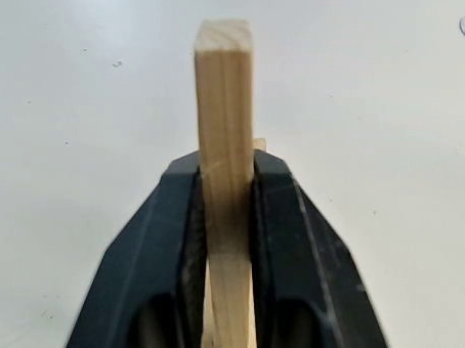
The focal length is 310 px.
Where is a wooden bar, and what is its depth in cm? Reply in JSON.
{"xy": [225, 94], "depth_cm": 6.8}
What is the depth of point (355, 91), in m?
0.238
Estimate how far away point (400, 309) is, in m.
0.149
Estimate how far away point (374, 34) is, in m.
0.281
